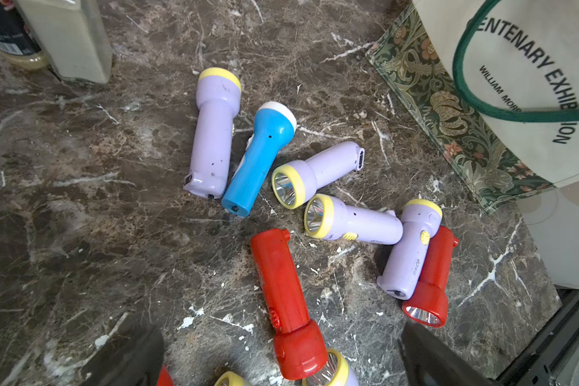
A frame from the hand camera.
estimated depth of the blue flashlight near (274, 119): 25.2 centimeters.
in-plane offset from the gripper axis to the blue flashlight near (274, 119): Left by 0.8 centimeters; up by 4.5 centimeters.
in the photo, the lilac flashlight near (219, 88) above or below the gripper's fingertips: Above.
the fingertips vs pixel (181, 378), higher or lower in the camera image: Higher.
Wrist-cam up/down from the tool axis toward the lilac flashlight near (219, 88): Up.
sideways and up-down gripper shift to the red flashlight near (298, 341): Right by 1.4 centimeters; down by 10.7 centimeters.
